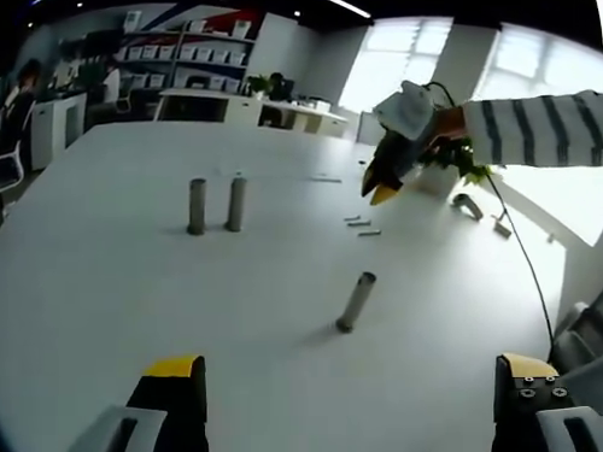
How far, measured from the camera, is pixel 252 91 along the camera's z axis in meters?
2.90

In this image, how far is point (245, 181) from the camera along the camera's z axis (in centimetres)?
30.3

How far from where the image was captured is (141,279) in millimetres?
215

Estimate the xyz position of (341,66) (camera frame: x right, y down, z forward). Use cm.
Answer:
(59.0, -287.2, 391.4)

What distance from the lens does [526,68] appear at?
138.3cm

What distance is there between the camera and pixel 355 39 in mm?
3607

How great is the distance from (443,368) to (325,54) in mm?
5482

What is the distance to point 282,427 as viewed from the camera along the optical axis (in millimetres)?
133

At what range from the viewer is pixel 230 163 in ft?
1.79

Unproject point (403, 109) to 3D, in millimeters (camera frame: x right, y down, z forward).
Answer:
(123, -153, 284)

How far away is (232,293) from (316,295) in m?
0.09

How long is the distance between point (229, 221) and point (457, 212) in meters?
0.69

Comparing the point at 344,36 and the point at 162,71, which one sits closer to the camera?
the point at 162,71

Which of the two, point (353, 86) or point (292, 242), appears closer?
point (292, 242)

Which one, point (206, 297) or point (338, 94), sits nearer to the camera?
point (206, 297)

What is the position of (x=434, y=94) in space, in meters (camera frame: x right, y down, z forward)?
(1.413, -1.531, 2.322)

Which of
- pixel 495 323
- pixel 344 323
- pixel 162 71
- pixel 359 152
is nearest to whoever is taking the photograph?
pixel 344 323

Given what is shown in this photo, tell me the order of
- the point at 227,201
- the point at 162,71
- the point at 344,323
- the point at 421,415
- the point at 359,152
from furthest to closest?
the point at 162,71, the point at 359,152, the point at 227,201, the point at 344,323, the point at 421,415

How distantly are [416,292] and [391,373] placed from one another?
0.456 ft

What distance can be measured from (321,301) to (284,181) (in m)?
0.32

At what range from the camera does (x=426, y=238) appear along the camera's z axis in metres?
0.46

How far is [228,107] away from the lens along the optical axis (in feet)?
8.17

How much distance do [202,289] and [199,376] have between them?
150 mm
